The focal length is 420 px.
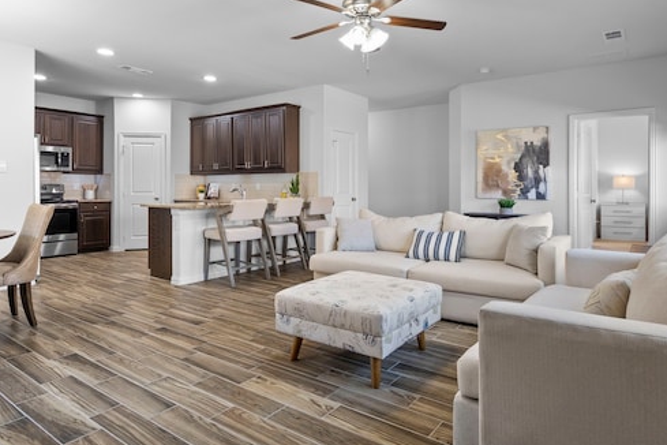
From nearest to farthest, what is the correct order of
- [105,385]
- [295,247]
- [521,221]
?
1. [105,385]
2. [521,221]
3. [295,247]

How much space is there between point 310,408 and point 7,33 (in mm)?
4860

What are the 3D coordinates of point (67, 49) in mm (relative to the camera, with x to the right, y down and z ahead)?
(-2983, -1961, 4942)

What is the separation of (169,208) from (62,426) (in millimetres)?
3178

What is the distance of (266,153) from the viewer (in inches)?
268

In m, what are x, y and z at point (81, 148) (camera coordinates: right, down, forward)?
(-4.24, -1.28, 7.48)

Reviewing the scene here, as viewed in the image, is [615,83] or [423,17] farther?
[615,83]

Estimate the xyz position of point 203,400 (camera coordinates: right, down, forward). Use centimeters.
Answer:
(-64, 89, 223)

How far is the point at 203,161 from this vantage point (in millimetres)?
7834

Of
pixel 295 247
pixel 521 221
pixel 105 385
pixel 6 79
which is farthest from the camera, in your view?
pixel 295 247

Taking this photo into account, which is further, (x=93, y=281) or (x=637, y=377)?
(x=93, y=281)

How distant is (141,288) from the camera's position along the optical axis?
4.75 meters

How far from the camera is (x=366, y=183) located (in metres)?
7.46

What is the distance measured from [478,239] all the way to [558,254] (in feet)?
2.66

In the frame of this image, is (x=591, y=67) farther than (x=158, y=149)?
No

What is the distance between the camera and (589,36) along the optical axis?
4022 millimetres

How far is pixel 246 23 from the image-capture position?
4.02m

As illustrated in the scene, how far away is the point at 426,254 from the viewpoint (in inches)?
147

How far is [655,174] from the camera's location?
467cm

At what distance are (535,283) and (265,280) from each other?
3.10m

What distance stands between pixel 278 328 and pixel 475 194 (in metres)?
4.36

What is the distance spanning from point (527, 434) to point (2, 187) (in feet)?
18.2

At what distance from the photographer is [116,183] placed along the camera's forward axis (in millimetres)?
7482
